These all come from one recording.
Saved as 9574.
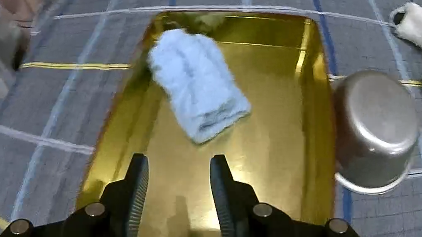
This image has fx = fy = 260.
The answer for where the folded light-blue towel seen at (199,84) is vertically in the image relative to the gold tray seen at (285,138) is up.
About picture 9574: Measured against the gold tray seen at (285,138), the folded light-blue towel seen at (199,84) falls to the left in the image.
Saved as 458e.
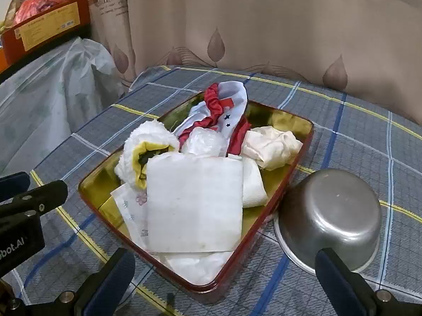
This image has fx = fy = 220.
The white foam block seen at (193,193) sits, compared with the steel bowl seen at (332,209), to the left in the photo.
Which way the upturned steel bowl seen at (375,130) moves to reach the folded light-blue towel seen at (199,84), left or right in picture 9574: left.
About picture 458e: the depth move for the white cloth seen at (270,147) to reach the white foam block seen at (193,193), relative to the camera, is closer
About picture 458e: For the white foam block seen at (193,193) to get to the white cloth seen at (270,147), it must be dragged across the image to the right.
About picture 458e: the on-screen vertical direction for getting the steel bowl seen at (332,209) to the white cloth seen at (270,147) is up
